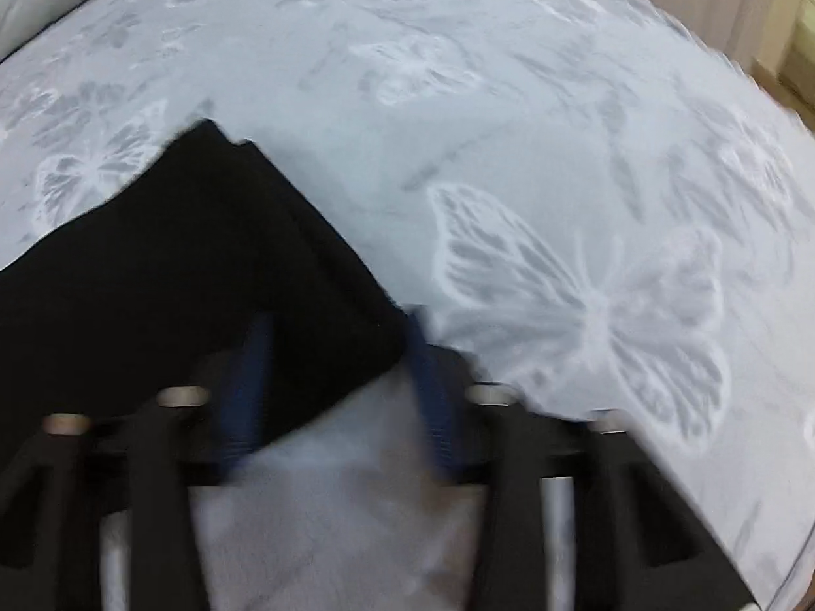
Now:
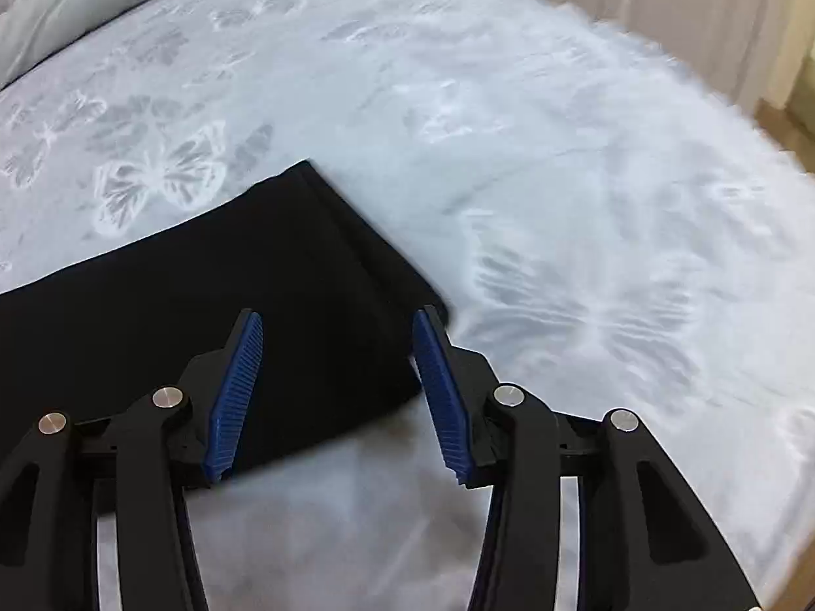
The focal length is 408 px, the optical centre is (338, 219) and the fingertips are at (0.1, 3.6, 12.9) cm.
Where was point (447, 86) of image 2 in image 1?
[411, 43]
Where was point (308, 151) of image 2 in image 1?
[252, 128]
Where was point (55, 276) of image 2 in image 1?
out of view
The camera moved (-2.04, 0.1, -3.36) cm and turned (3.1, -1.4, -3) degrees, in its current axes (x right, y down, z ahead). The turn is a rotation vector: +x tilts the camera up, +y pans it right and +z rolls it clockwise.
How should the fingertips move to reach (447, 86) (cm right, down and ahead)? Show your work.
In image 1: (411, 43)
Lens distortion: too large to triangulate
Estimated depth: about 26.5 cm
Right of the camera: about 7.5 cm
Down from the camera: about -9.3 cm
From the fingertips = (right, down, depth) - fingertips = (7.5, -9.3, 26.5) - (0.1, 3.6, 12.9) = (7.4, -12.9, 13.6) cm
Between the fingers? no
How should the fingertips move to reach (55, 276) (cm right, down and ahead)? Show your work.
In image 1: out of view, so can't triangulate
Estimated depth: about 19.4 cm
Right of the camera: about -16.5 cm
Down from the camera: about 3.3 cm
From the fingertips = (right, down, depth) - fingertips = (-16.5, 3.3, 19.4) - (0.1, 3.6, 12.9) = (-16.6, -0.3, 6.5) cm
Between the fingers? no
